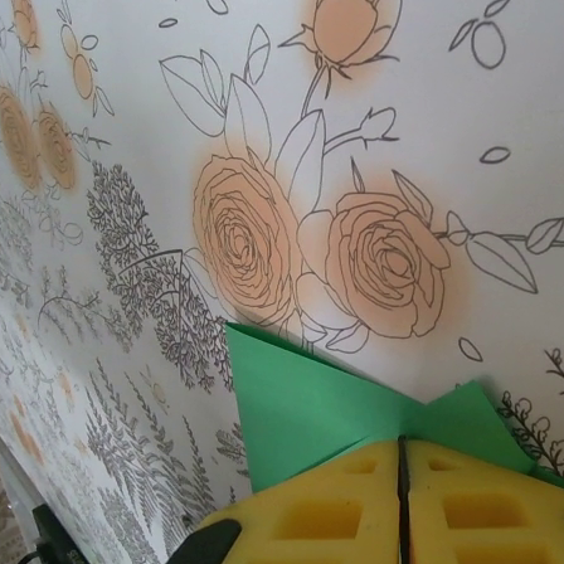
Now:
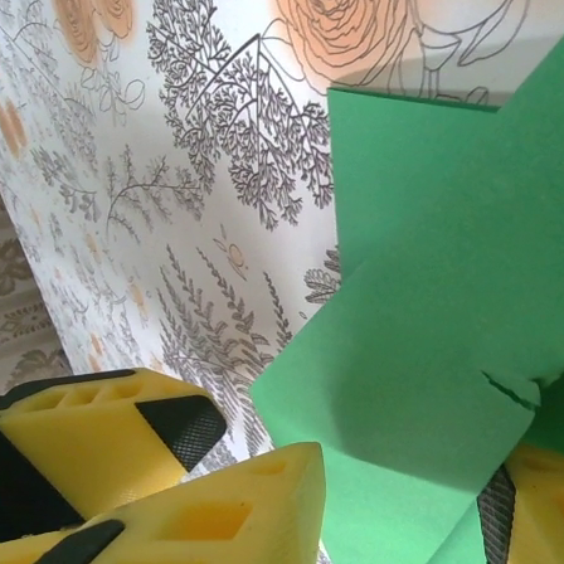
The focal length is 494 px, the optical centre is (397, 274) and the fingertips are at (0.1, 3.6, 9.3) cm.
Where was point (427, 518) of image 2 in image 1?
out of view
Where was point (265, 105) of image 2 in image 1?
[185, 299]
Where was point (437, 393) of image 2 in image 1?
out of view
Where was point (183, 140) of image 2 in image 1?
[115, 288]
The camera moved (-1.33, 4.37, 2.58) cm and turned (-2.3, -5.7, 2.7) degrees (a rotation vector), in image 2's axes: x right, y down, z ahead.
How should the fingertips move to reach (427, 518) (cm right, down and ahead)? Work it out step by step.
Match in image 1: out of view, so can't triangulate
Depth by eye ~ 10.0 cm
Right of the camera = (x - centre x) * depth / focal length = (427 - 397) * 10.0 / 494 = 0.6 cm
Down from the camera = (y - centre y) * depth / focal length = (518 - 274) * 10.0 / 494 = 4.9 cm
From the fingertips = (right, down, depth) - fingertips = (0.6, 4.9, 10.0) - (0.1, 3.6, 9.3) = (0.5, 1.3, 0.7) cm
Between the fingers? maybe
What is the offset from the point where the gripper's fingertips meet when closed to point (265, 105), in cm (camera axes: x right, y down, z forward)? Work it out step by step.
Match in image 1: (185, 299)
Lens distortion: small
With the camera's turn undone = (185, 299) rotated by (2.3, 5.7, -2.7) degrees = (242, 287)
Shift in y = 287 - 105 = 182 px
Pixels from centre = 287 - 274 = 13 px
Depth = (focal length * move down - pixels from centre * move ahead) / shift = (494 * 4.37 - 13 * 2.58) / 182 = (2158.78 - 33.54) / 182 = 2125.24 / 182 = 11.7 cm
Right of the camera = (x - centre x) * depth / focal length = (265 - 397) * 11.7 / 494 = -3.1 cm
Down from the camera = (y - centre y) * depth / focal length = (105 - 274) * 11.7 / 494 = -4.0 cm
From the fingertips = (right, down, depth) - fingertips = (-3.1, -4.0, 11.7) - (0.1, 3.6, 9.3) = (-3.2, -7.6, 2.4) cm
Between the fingers? no
